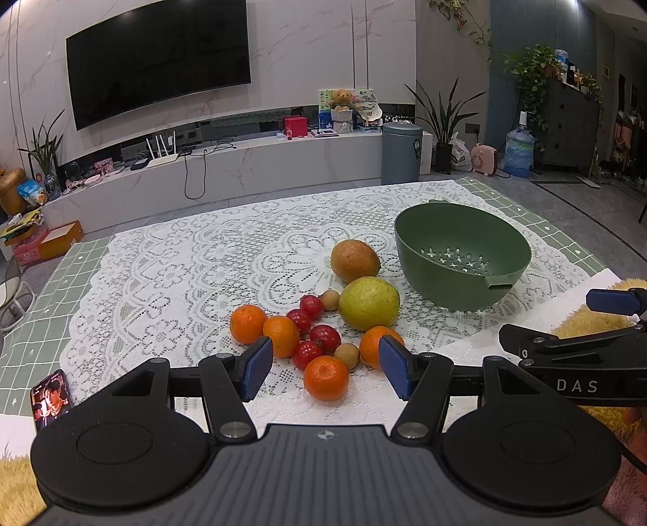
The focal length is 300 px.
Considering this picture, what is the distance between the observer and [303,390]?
0.292 m

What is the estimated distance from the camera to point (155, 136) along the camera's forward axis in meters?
1.598

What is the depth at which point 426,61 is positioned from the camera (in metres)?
1.770

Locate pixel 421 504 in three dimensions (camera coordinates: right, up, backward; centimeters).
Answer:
(1.7, -4.0, -3.8)

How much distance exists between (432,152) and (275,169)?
3.834 ft

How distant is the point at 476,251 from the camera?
0.453 metres

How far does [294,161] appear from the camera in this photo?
1756 millimetres

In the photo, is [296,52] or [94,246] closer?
[94,246]

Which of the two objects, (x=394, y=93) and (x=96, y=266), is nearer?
(x=96, y=266)

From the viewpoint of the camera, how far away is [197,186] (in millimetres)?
1669

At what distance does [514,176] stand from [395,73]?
4.298 feet

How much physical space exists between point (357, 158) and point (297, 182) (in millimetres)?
417

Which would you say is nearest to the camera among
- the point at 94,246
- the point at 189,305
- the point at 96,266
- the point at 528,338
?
the point at 528,338

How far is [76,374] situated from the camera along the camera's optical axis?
28.5cm

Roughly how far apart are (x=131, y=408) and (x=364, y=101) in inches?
84.95

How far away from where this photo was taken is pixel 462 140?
7.275 feet

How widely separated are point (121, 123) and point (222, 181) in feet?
2.868

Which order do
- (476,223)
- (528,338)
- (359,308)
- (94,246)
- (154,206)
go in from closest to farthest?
(528,338) < (359,308) < (476,223) < (94,246) < (154,206)

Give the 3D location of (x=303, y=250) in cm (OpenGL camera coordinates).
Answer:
(-3.6, 3.4, -50.2)

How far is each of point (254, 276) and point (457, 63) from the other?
2.421 meters

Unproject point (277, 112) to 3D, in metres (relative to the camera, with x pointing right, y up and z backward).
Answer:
(-0.320, 1.062, -1.817)

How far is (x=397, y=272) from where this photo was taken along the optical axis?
0.446 m
